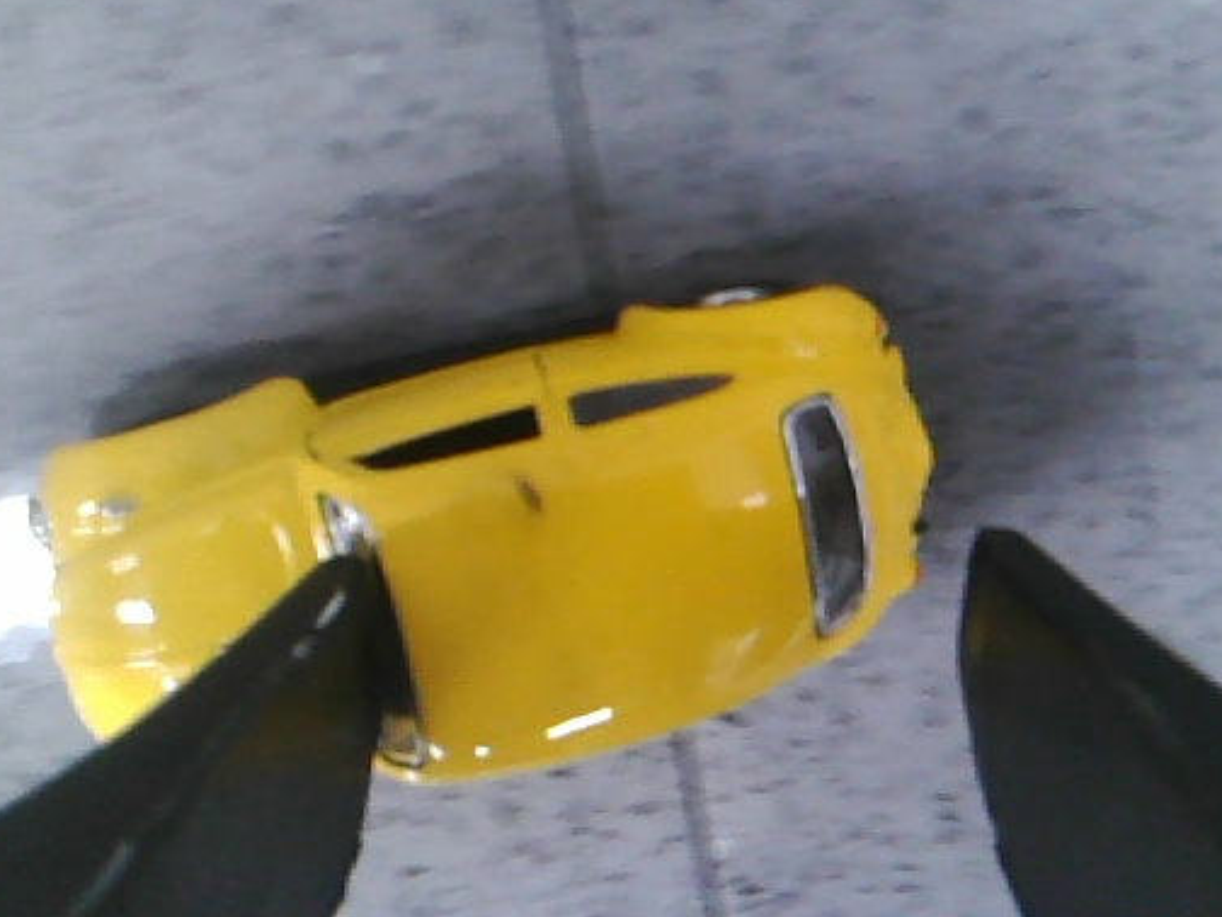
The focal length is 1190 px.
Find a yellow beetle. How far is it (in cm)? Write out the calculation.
Pixel: (626, 525)
Edges: (57, 644), (928, 466)
Span in pixels = sqrt((928 - 57)^2 + (644 - 466)^2) = 889 px
Actual span ≈ 9.2 cm
Distance from the camera = focal length * actual span / span in pixels = 1190 * 9.2 / 889 = 12.3 cm
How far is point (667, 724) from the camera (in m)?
0.119
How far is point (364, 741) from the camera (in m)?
0.105
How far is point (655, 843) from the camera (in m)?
0.165
